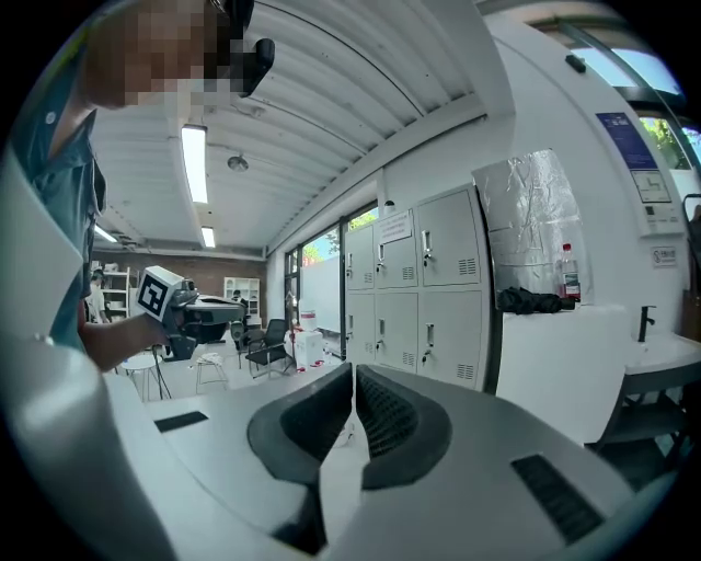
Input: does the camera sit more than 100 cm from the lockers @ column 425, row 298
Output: no
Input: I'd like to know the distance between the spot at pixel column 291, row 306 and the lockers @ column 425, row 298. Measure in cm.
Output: about 398.8 cm
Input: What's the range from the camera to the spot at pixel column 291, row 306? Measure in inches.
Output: about 165.5 in
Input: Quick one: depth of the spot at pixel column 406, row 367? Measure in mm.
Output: about 830 mm
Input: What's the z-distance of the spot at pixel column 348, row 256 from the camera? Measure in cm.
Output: about 127.3 cm
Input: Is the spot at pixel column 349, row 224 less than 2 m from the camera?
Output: no
